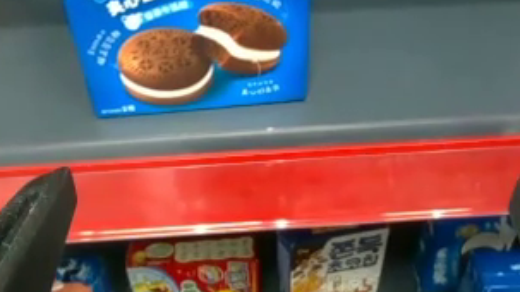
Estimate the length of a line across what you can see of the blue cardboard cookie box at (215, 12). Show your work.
Actual size ≈ 10.8 cm
Opposite edges: (67, 12), (309, 12)
Size in pixels = 309 - 67 = 242 px
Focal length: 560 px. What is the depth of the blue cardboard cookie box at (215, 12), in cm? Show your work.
Distance = focal length · actual size / size in pixels = 560 · 10.8 / 242 = 25.0 cm
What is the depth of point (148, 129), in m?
0.28
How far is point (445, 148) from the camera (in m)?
0.28
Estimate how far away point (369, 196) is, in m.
0.28
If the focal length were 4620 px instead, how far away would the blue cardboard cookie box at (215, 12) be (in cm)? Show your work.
Distance = focal length · actual size / size in pixels = 4620 · 10.8 / 242 = 206.2 cm
